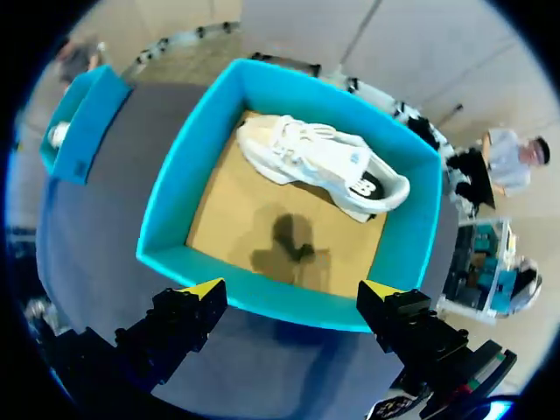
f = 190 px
Looking through the camera, the point at (x=326, y=59) is about 101.8cm away.
The scene depth at the point at (x=194, y=111) is 17.8cm.
Of the point at (x=353, y=317) and the point at (x=238, y=243), the camera is closer to the point at (x=353, y=317).
The additional distance from the camera to the point at (x=394, y=180), beyond the point at (x=304, y=311), is 5.0cm.
As far as I can tell, the point at (x=349, y=199) is 25.4cm from the camera.
